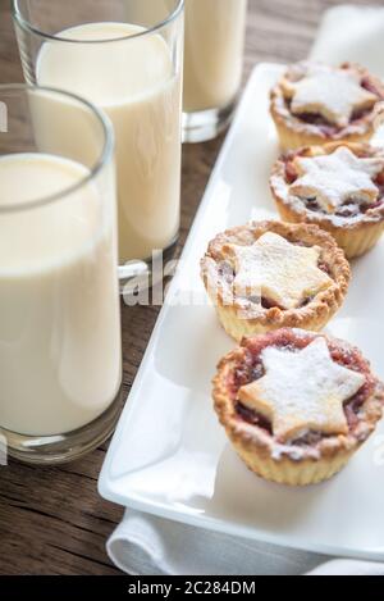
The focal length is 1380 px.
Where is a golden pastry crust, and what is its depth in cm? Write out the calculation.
Pixel: (274, 315)
Edge pixels: (205, 286), (350, 276)
Span in pixels = √((350 − 205)² + (286 − 276)²) = 145 px
Actual span ≈ 6.6 cm
Distance = focal length × actual span / span in pixels = 1380 × 6.6 / 145 = 62.8 cm
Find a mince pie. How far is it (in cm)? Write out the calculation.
Pixel: (274, 277)
Edge pixels: (204, 279), (350, 274)
Span in pixels = √((350 − 204)² + (279 − 274)²) = 146 px
Actual span ≈ 6.8 cm
Distance = focal length × actual span / span in pixels = 1380 × 6.8 / 146 = 64.3 cm
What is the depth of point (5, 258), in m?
0.536
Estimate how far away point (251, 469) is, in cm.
58.6
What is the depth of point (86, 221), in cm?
53.8
